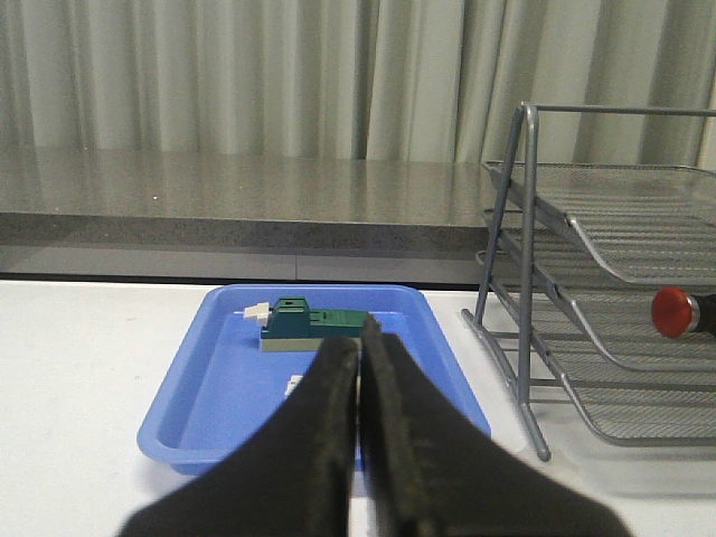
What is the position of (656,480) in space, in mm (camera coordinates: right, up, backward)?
(223, -178, -416)

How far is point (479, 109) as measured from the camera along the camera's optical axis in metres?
1.296

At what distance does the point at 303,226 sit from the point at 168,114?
72.3cm

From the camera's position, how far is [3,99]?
4.179 ft

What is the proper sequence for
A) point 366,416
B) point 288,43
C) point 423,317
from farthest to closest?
point 288,43 > point 423,317 > point 366,416

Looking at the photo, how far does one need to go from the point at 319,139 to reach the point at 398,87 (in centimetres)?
22.6

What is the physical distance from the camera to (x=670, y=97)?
132.4 centimetres

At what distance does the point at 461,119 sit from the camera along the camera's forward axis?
4.336 ft

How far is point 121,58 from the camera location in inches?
49.87

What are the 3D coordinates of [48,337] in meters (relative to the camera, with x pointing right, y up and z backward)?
(-0.336, -0.101, -0.599)

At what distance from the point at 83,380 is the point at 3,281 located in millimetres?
324

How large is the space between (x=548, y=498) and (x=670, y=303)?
1.366 feet

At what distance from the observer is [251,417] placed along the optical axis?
0.469m

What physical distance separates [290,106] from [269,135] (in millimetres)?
97

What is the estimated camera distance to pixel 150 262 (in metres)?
0.753

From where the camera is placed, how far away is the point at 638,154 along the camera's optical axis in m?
1.350

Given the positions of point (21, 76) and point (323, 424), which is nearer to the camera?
point (323, 424)

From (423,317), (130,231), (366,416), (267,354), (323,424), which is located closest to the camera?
(323,424)

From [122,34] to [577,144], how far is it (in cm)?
110.1

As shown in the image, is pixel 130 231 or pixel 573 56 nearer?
pixel 130 231

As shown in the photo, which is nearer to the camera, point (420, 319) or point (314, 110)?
point (420, 319)

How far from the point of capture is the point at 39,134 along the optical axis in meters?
1.280

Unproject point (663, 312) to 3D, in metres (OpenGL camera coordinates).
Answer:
(0.234, -0.053, -0.425)
